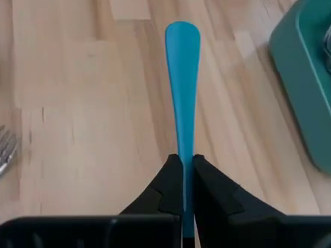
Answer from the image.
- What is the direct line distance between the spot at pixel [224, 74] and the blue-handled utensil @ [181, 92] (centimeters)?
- 15.5 centimeters
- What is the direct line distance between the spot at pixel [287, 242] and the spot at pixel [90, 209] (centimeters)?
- 17.0 centimeters
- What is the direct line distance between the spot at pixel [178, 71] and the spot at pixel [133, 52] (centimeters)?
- 13.1 centimeters
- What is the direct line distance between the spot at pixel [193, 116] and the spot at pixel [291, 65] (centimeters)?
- 18.1 centimeters
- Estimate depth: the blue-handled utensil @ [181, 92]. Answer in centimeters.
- 11.8 centimeters
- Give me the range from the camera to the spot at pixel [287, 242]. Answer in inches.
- 1.5 inches
